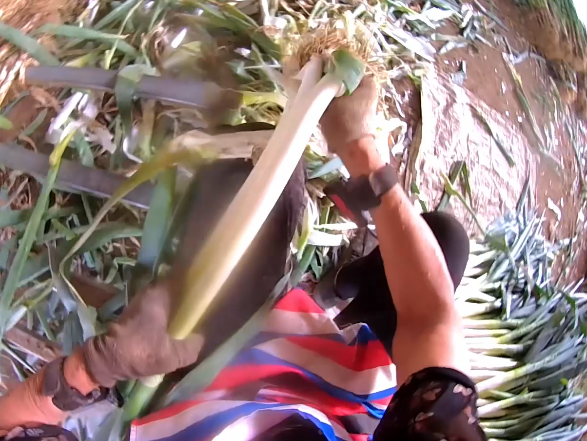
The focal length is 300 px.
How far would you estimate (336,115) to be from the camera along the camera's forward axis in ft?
1.01

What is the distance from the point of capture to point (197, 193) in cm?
39.8

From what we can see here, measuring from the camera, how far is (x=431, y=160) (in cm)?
92.9

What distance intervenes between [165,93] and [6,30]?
386 millimetres

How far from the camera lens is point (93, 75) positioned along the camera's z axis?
0.38 metres

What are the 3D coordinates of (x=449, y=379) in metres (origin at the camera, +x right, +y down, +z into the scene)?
(0.152, 0.138, 0.220)

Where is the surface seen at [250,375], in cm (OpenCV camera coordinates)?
(-4.1, 17.5, 30.5)

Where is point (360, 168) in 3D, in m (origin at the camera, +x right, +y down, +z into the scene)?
(0.074, -0.055, 0.314)

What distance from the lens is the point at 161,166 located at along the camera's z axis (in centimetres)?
37.9

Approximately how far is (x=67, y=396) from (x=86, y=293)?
0.697 feet

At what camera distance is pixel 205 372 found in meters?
0.30

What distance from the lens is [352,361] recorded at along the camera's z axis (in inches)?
14.20

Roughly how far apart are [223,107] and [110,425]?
18.74 inches

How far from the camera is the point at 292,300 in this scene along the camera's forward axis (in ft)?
1.37

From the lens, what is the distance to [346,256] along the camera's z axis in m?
0.83

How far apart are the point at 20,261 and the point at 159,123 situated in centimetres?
48.9
